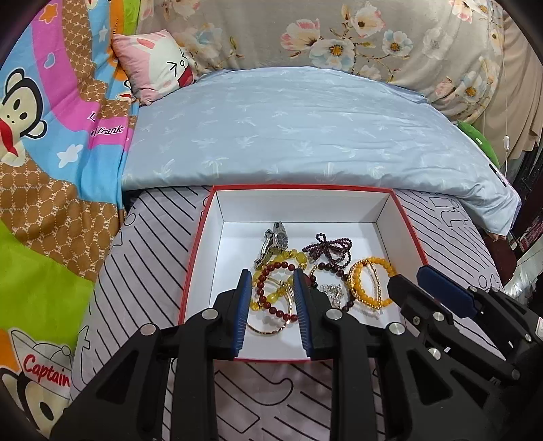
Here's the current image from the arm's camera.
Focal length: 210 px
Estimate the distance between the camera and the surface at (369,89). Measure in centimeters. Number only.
69.9
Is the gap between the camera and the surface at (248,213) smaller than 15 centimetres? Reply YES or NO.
NO
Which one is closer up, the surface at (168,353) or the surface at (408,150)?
surface at (168,353)
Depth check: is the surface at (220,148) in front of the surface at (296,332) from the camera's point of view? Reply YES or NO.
NO
